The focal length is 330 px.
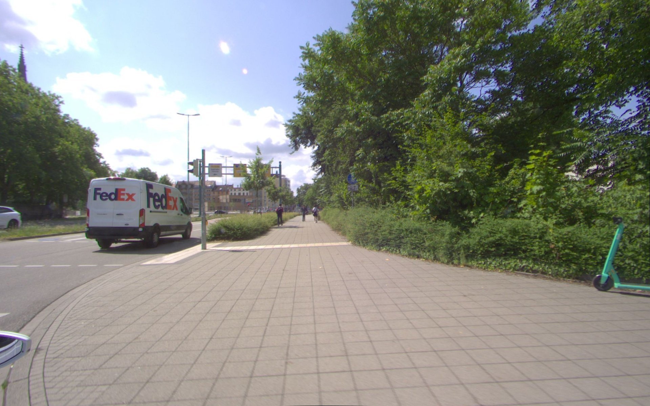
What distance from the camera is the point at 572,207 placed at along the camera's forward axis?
288 inches

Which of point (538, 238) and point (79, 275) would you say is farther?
point (79, 275)

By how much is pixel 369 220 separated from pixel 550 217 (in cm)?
522

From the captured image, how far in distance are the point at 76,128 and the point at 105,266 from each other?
4090cm

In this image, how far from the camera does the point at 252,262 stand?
8735 millimetres

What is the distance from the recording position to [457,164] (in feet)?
28.8

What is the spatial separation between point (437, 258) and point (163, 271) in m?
6.54

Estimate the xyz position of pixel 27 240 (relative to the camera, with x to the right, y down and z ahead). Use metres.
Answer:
(-13.07, 1.32, 14.59)

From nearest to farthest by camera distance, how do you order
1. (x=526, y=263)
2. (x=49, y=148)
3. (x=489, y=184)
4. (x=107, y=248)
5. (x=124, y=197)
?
(x=526, y=263), (x=489, y=184), (x=124, y=197), (x=107, y=248), (x=49, y=148)

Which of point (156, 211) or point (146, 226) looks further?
point (156, 211)

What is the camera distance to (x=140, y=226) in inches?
461

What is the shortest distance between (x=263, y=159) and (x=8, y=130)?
92.9 ft

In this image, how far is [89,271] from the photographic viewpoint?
807 centimetres

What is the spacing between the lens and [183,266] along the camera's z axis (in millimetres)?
8450

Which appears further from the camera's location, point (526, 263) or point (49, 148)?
point (49, 148)

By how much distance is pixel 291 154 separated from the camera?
116 ft

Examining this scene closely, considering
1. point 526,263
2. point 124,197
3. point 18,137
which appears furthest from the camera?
point 18,137

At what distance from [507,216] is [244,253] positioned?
7.50 metres

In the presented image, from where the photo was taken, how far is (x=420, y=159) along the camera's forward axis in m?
9.86

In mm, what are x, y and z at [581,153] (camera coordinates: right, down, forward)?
(7581, -1597, 9835)

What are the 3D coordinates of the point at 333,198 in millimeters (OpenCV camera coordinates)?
(635, -754, 25258)

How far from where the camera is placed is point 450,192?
337 inches

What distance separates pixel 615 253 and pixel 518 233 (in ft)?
6.06
